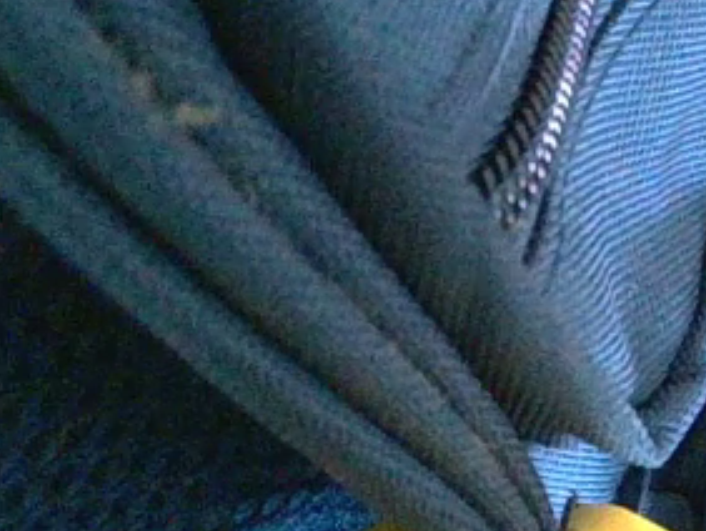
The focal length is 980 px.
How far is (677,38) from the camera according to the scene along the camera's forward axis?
121 mm

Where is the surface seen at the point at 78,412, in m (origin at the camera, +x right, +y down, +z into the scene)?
(-0.021, 0.011, 0.082)

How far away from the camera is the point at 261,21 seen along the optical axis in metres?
0.07

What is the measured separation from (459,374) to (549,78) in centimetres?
3.8

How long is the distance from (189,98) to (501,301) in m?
0.04

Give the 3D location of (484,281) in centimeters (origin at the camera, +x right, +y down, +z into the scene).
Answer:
(1.2, 0.1, 8.8)

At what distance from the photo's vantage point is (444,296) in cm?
8.7

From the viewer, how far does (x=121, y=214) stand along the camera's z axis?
0.07 metres

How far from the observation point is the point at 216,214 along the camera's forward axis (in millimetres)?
68

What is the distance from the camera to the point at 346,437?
0.07m

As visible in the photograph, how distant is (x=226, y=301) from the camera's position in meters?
0.07

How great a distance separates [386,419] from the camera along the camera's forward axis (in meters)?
0.07

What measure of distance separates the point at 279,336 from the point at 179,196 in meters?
0.01

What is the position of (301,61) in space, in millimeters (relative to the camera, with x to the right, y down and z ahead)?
(-4, -16, 76)

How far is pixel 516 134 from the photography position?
98 mm

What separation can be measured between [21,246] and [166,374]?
0.01 metres
